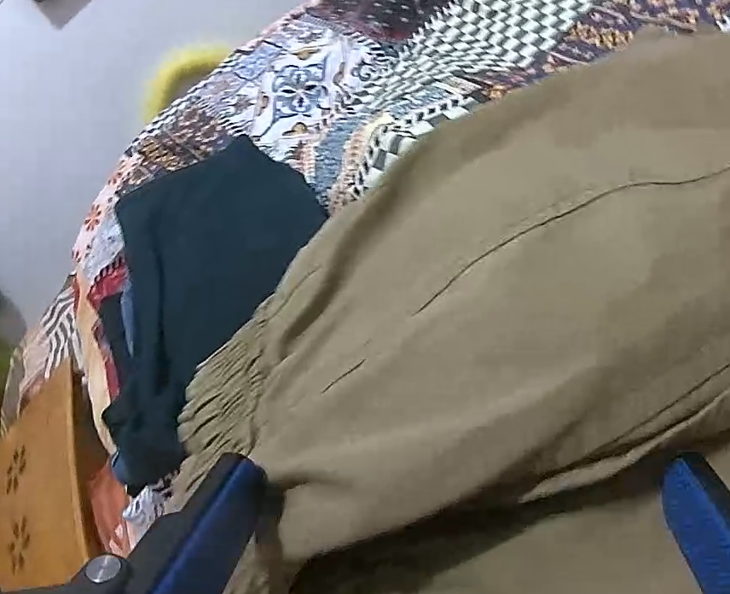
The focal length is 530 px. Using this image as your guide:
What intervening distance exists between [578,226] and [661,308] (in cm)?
2.8

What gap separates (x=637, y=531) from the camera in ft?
0.31

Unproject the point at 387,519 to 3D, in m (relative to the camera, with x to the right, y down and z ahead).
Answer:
(0.003, 0.045, 0.100)

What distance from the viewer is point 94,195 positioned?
1408 millimetres

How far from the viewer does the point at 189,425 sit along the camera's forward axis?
7.85 inches

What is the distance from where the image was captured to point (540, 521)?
10.8 cm

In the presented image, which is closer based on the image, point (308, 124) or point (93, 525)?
point (93, 525)

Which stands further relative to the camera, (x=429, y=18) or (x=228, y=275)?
(x=429, y=18)

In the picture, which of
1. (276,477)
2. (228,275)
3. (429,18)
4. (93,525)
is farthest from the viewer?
(429,18)

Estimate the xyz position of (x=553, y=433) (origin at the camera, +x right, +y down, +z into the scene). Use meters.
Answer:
(0.036, 0.027, 0.094)

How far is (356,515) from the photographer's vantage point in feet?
0.34

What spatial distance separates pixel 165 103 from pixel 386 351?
4.926ft

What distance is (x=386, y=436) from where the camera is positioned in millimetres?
107

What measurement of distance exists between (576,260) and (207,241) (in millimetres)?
417

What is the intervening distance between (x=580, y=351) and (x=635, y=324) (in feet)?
0.04

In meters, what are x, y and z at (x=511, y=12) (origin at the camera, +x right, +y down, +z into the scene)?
(0.148, -0.316, 0.500)

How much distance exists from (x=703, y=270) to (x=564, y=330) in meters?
0.04

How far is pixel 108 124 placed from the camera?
4.340ft

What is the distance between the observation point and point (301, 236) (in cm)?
40.9

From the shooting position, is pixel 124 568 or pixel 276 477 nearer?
pixel 124 568

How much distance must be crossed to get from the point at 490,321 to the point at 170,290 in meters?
0.40

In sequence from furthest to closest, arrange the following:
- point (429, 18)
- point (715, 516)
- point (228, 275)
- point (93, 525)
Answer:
point (429, 18) → point (93, 525) → point (228, 275) → point (715, 516)

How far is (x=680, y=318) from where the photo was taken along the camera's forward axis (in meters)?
0.09
